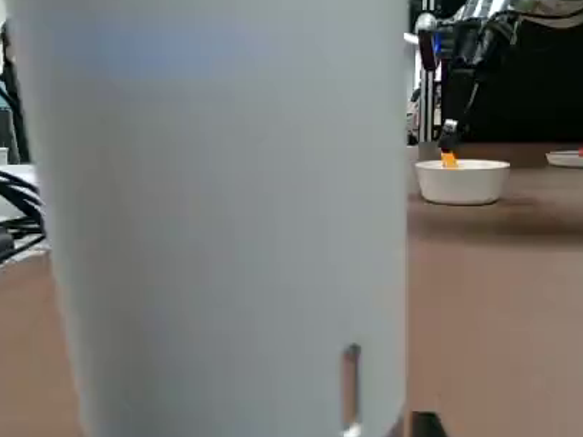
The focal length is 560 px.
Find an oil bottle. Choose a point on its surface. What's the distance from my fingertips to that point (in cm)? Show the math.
Where the fingertips would meet: pixel (276, 427), depth ≈ 15.6 cm
Oil bottle: pixel (202, 182), depth ≈ 7.6 cm
Ahead = object depth − fingertip depth = 7.6 − 15.6 = -8.0 cm
Right of the fingertips ≈ -0.6 cm
Down from the fingertips ≈ -5.9 cm
Total distance = √(ahead² + right² + down²) = √((-8.0)² + (-0.6)² + (-5.9)²) = 10.0 cm
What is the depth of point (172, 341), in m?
0.086
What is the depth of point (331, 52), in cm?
8.0
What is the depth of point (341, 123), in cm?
8.3
